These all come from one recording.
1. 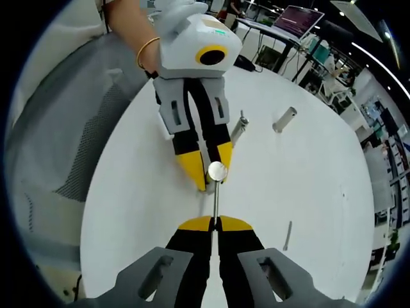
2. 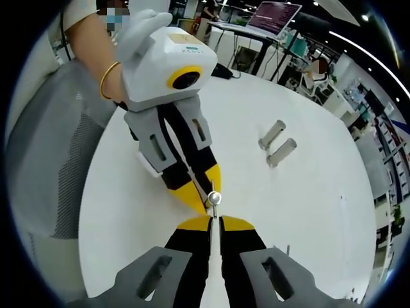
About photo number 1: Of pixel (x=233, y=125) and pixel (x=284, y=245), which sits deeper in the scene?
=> pixel (x=233, y=125)
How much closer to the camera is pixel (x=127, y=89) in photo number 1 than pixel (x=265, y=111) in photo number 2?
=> 9 centimeters
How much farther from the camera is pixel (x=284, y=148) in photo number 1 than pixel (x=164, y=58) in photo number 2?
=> 19 centimeters
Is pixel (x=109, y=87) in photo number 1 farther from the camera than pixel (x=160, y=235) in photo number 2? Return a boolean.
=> true
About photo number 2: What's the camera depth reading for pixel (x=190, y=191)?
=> approx. 13 centimeters
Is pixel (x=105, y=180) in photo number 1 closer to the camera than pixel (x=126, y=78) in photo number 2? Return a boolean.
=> false
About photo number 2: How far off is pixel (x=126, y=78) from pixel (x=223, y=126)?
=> approx. 20 centimeters
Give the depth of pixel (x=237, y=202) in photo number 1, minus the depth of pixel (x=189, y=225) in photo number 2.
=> 10 centimeters
